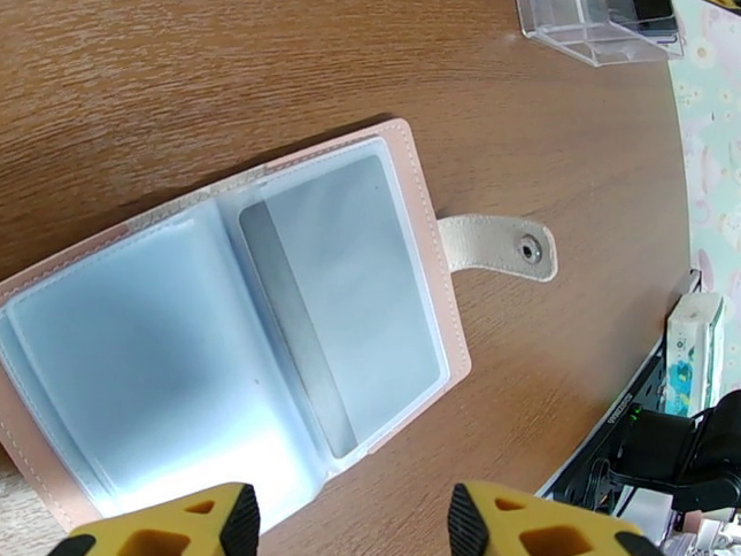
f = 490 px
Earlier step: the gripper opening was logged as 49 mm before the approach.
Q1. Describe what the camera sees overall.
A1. A pink holder with clear plastic sleeves lies open on a brown wood-grain table, its pale snap strap sticking out to one side. The yellow and black tips of a gripper show at the bottom edge. A clear plastic box, some black equipment and a white box with blue and green print are near the right side.

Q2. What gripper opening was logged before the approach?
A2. 49 mm

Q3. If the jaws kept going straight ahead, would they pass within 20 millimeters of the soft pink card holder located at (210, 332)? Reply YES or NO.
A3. NO.

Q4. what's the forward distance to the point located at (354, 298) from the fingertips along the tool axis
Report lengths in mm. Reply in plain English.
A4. The gripper's remaining advance to be level with the point located at (354, 298) is 73 millimeters.

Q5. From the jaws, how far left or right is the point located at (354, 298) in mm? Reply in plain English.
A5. The side offset from the fingertips to the point located at (354, 298) works out to 4 millimeters left.

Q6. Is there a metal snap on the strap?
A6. Yes, there is.

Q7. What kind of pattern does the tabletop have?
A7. It has a brown wood-grain pattern.

